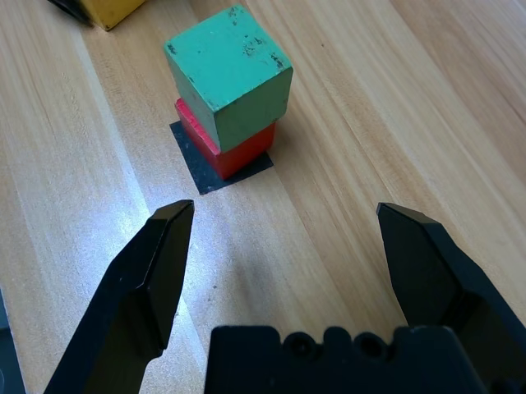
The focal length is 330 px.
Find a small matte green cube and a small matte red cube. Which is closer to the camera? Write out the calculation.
Small matte green cube: pixel (228, 74), depth ≈ 13.4 cm
Small matte red cube: pixel (239, 148), depth ≈ 17.7 cm
Depths: 13.4 < 17.7
Answer: small matte green cube
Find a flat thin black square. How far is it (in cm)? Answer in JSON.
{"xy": [203, 175], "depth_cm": 20.4}
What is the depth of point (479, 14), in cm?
24.5
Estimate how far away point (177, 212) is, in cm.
11.1
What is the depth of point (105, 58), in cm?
22.8
